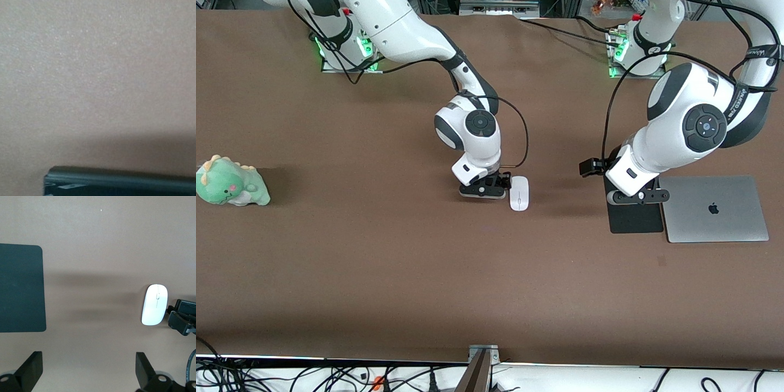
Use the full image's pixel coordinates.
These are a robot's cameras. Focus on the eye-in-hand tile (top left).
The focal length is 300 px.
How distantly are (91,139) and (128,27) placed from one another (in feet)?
0.19

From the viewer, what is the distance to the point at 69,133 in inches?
5.88

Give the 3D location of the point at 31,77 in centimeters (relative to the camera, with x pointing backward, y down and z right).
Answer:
(-15.3, -1.0, -3.2)

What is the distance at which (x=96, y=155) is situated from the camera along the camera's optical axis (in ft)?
0.48

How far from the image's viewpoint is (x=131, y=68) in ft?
0.48

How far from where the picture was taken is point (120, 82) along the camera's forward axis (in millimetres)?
146

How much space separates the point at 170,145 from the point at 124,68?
0.141ft

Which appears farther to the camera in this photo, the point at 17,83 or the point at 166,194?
the point at 17,83

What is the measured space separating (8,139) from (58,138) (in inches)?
1.00

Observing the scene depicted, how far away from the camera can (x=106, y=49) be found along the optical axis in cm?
14.8

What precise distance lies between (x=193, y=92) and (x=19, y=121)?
0.283 feet

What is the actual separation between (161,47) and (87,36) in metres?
0.04

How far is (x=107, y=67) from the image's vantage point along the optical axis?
0.15m

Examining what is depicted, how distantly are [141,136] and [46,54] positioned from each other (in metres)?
0.06

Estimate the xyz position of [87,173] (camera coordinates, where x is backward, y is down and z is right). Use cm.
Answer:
(-13.4, 3.4, -0.5)

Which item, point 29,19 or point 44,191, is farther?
point 29,19

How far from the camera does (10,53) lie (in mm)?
155

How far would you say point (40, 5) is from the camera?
15.3cm

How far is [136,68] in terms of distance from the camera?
0.14m

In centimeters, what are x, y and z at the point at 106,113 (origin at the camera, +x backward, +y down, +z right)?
(-14.7, 0.7, 0.5)
